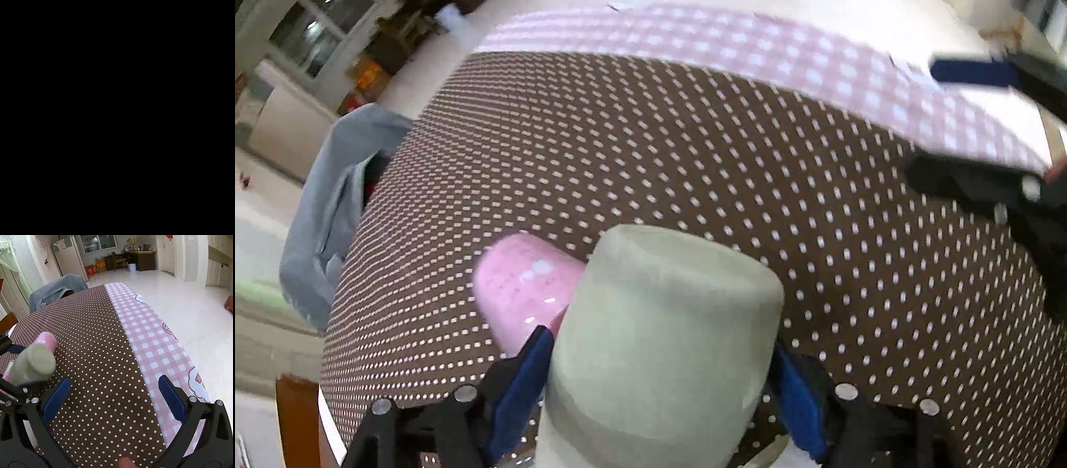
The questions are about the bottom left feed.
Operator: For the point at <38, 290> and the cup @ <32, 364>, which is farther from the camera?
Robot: The more distant is the point at <38, 290>.
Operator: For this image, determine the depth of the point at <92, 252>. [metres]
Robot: The camera is 3.073m from the point at <92, 252>.
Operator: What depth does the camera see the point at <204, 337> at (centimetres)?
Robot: Close to 106.1cm.
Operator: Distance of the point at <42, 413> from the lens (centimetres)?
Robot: The depth is 5.7cm.
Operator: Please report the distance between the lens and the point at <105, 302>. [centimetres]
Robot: I'd estimate 34.7cm.
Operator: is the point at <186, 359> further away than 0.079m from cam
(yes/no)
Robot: Yes
